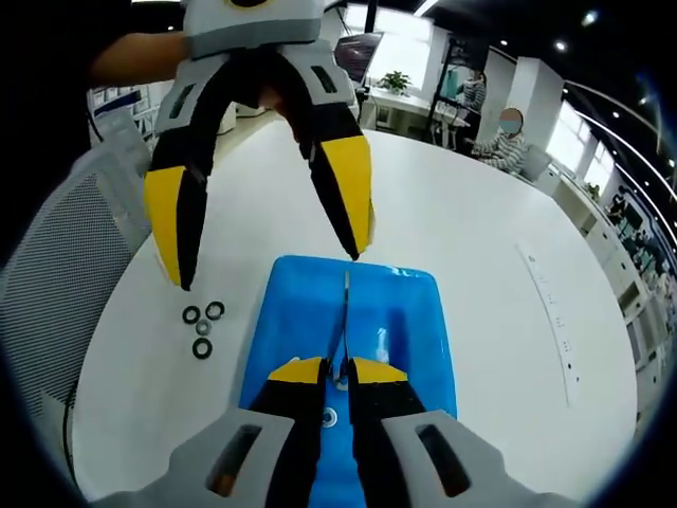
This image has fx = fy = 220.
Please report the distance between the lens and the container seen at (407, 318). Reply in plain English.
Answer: I'd estimate 7.2in.
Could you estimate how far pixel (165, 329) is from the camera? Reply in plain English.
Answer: 6.0in from the camera.
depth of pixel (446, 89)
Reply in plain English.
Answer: Roughly 46.6in.
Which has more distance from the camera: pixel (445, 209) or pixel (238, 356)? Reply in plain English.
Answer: Pixel (445, 209), by depth.
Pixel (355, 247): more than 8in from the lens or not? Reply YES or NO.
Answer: NO
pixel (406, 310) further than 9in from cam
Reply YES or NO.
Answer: NO
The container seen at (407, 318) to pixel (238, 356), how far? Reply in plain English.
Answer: About 5.7in, straight-line.
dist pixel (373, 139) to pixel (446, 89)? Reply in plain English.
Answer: 53.3in
